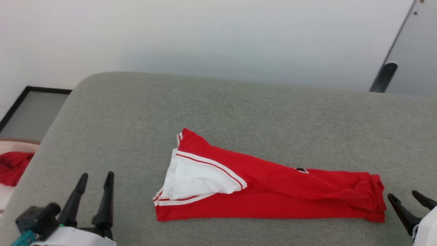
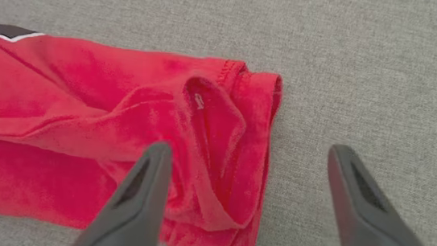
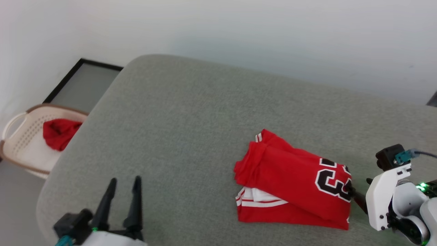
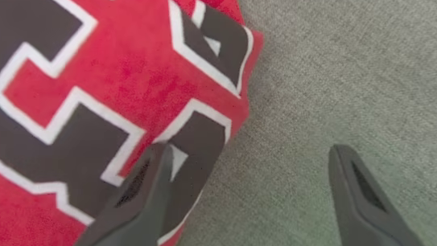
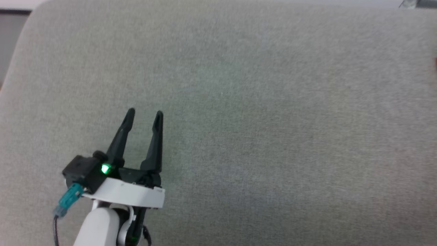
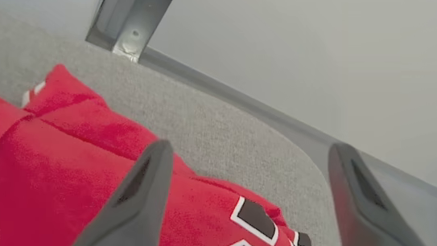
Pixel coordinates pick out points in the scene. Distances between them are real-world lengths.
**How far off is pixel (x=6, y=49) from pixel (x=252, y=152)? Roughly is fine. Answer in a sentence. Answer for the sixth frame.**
It comes to 19cm.

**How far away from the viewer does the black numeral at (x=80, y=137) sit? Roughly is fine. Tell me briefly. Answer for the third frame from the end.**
Somewhere near 9cm.

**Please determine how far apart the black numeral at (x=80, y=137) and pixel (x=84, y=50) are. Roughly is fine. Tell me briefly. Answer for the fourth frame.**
Estimated: 2cm.

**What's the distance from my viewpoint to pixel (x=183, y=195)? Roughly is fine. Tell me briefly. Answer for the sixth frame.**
About 23cm.

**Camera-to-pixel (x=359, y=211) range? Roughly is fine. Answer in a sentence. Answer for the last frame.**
The depth is 8cm.

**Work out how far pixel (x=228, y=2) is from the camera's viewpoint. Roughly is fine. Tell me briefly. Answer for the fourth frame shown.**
Estimated at 14cm.

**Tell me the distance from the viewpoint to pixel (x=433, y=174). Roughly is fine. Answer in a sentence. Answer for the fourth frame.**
It's 13cm away.

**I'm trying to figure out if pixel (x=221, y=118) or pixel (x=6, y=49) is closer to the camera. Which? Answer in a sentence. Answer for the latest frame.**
Pretty sure it's pixel (x=6, y=49).

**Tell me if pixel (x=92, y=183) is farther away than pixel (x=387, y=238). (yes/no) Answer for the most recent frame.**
yes

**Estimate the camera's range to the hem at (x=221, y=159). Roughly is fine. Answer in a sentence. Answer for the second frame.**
The hem at (x=221, y=159) sits about 17cm away.

